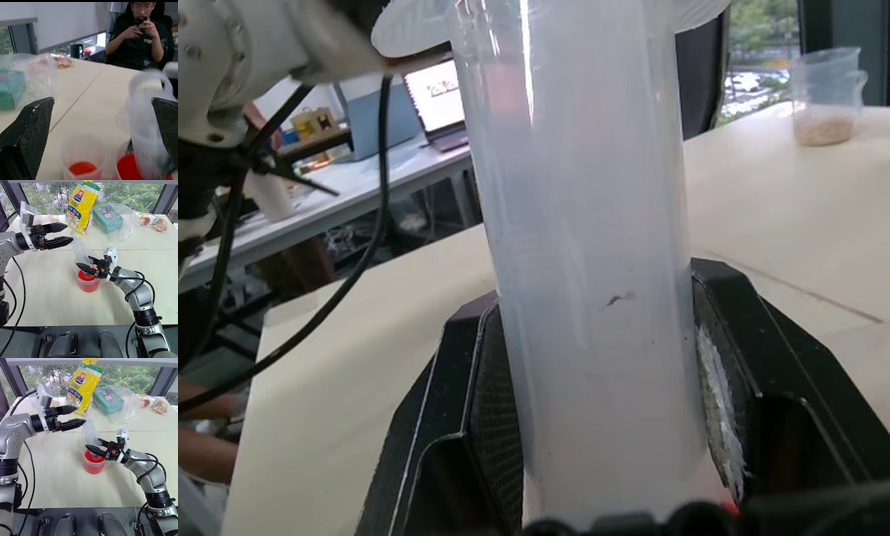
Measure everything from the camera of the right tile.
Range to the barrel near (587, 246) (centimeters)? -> 7.4 cm
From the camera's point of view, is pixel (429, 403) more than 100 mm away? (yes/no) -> no
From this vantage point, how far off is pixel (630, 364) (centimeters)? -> 7.6 cm
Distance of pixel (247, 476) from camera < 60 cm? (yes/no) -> yes
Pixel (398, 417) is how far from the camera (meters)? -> 0.066 m
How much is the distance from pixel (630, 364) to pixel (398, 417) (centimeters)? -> 3.4 cm
